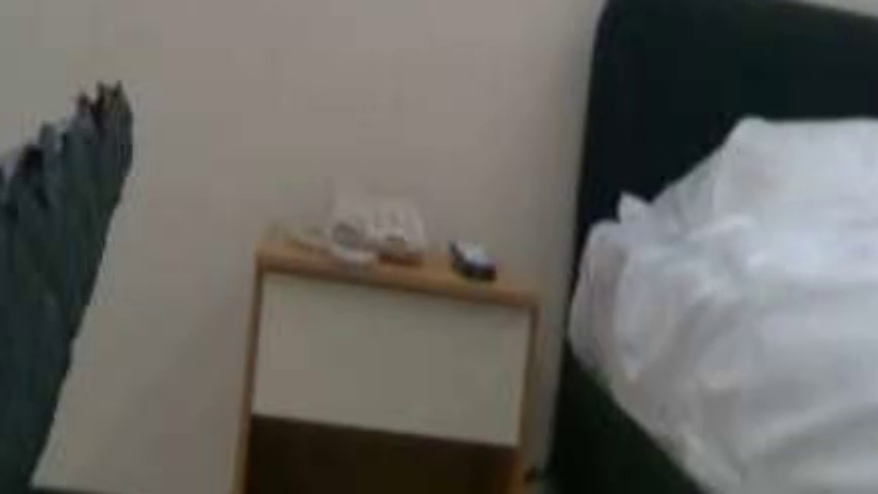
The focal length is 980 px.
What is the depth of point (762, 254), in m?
1.090
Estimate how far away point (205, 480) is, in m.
1.686
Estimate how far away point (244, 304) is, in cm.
167.8
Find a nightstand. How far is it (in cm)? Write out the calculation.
Location: (388, 372)
Opposite edges: (237, 453), (522, 479)
Apparent size = √((522 - 237)² + (479 - 453)²) = 286 px
Actual size ≈ 40.5 cm
Distance = focal length × actual size / apparent size = 980 × 40.5 / 286 = 138.8 cm
